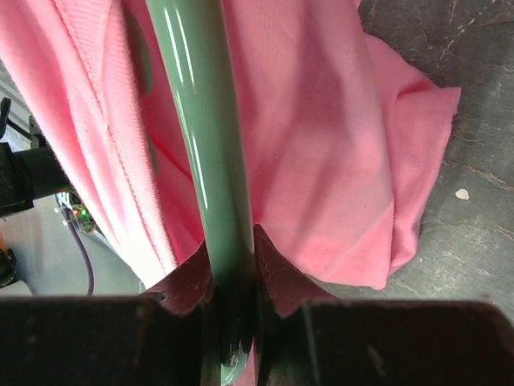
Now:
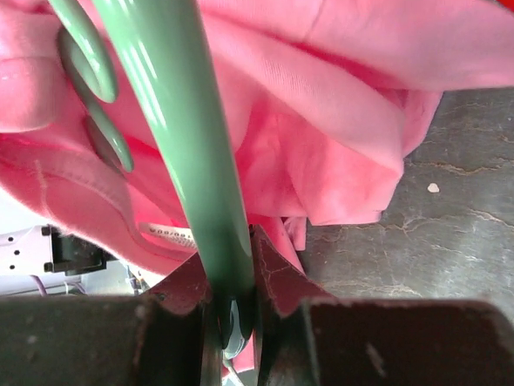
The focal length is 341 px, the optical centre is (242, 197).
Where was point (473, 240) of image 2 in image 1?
[491, 256]
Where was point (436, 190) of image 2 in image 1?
[465, 197]
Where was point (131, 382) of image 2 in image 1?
on the gripper
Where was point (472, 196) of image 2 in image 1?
[506, 213]
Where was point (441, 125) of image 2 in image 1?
[495, 124]
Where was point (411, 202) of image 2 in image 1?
[431, 203]
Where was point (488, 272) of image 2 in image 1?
[496, 287]
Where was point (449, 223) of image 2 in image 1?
[469, 234]
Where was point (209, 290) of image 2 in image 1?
on the gripper
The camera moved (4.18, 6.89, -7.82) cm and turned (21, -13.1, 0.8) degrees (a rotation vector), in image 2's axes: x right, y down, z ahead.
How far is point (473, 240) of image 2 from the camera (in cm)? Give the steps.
Same point in image 1: (491, 256)
Lens distortion: small
Without the rotation = (491, 256) rotated by (-21, 13.1, -0.8) degrees = (704, 433)
Disparity in x = 704 - 473 = 231 px
Pixels from centre = 704 - 242 = 462 px
Depth = (focal length * move right - pixels from centre * move ahead) / disparity = (341 * 4.18 - 462 * (-7.82)) / 231 = (1425.38 - (-3612.84)) / 231 = 5038.22 / 231 = 21.8 cm
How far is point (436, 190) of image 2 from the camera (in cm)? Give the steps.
Same point in image 1: (465, 197)
Lens distortion: small
Without the rotation = (465, 197) rotated by (-21, 13.1, -0.8) degrees = (626, 339)
Disparity in x = 626 - 436 = 190 px
Pixels from centre = 626 - 242 = 384 px
Depth = (focal length * move right - pixels from centre * move ahead) / disparity = (341 * 4.18 - 384 * (-7.82)) / 190 = (1425.38 - (-3002.88)) / 190 = 4428.26 / 190 = 23.3 cm
